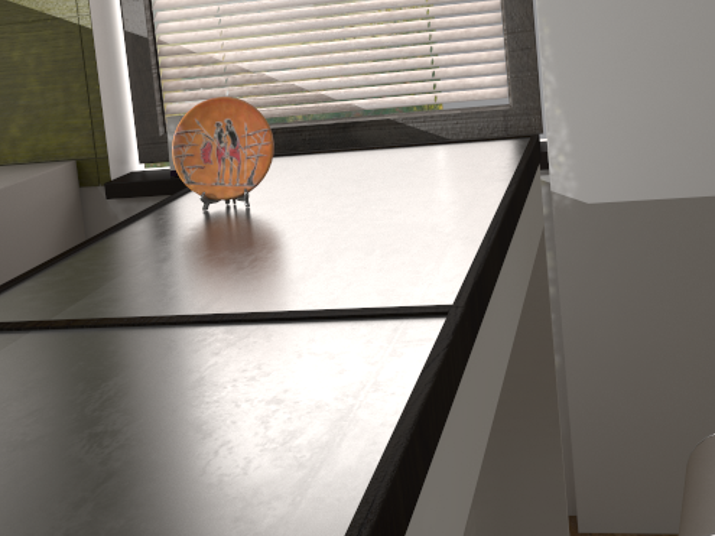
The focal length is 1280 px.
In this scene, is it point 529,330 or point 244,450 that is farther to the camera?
point 529,330

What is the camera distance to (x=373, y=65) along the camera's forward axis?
144 inches

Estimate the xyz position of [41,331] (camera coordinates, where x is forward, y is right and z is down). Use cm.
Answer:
(147, -37, 7)

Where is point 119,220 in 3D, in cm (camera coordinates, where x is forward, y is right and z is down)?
(370, -70, -14)

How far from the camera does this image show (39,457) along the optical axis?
105cm

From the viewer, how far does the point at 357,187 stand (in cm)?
233

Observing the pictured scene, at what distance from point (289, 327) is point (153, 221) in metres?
0.84

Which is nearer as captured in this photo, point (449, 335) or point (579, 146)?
point (449, 335)

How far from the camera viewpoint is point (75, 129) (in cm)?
366

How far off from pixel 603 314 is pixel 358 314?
81.8 inches

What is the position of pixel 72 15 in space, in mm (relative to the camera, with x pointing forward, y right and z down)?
(3580, -814, -723)

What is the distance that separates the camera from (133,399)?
118cm

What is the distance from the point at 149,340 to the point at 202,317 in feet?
0.28

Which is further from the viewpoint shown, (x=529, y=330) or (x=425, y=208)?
(x=529, y=330)

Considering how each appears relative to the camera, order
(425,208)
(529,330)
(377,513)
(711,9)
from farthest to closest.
(711,9) > (529,330) > (425,208) > (377,513)

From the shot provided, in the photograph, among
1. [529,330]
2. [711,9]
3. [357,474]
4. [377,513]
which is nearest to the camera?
[377,513]

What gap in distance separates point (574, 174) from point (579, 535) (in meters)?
0.96

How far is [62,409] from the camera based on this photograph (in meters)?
1.17

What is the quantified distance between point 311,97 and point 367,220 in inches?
70.0

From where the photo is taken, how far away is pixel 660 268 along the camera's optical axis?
10.9ft

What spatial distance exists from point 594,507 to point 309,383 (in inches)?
97.2

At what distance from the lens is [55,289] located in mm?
1692

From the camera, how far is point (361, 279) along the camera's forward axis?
62.4 inches
